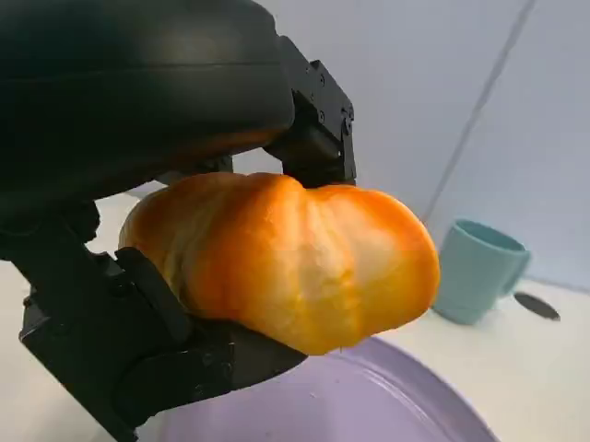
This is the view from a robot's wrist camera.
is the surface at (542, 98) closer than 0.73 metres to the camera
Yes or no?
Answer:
yes
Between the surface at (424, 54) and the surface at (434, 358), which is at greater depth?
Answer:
surface at (424, 54)
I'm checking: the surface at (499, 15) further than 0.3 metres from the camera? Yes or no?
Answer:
yes
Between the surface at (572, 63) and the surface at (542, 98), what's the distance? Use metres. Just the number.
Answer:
0.047
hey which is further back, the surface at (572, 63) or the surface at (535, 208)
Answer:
surface at (535, 208)
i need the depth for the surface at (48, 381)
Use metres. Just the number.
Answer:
0.218
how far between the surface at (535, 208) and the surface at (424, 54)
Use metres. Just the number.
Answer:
0.302
